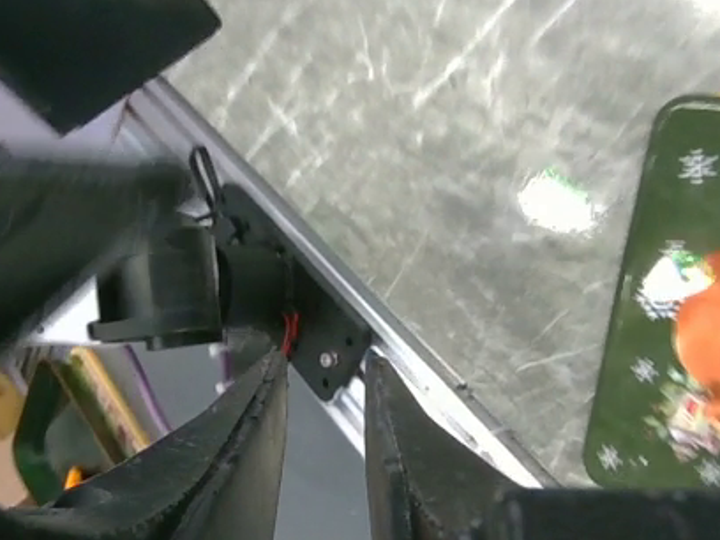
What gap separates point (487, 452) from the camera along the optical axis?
1.361ft

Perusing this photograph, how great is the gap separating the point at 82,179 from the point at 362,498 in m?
0.383

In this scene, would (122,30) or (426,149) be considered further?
(426,149)

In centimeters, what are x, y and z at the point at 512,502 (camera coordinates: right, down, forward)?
(0.8, 1.2, 3.5)

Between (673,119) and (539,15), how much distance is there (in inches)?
5.63

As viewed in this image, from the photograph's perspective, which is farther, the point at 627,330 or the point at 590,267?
the point at 590,267

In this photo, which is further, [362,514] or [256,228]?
[256,228]

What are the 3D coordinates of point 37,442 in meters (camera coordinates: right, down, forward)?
(-0.384, 0.205, 0.812)

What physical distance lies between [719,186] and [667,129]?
0.099 feet

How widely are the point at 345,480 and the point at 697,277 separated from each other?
308 millimetres

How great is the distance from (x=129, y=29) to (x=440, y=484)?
0.199 metres

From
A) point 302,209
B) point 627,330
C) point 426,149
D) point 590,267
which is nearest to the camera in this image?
point 627,330

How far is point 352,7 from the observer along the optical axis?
1.595 ft

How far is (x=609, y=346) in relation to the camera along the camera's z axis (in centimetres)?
29.4

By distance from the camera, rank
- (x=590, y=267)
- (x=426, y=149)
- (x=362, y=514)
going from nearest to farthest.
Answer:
(x=590, y=267)
(x=426, y=149)
(x=362, y=514)

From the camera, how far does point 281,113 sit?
54.0 centimetres

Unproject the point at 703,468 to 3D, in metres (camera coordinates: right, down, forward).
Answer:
(0.134, 0.078, 0.271)

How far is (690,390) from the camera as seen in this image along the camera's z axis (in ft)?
0.892

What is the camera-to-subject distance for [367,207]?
0.480 meters

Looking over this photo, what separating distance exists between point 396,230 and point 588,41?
16.4 centimetres

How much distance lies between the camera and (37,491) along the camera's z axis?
780 millimetres

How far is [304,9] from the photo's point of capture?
20.47 inches

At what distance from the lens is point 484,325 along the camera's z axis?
41.7 centimetres
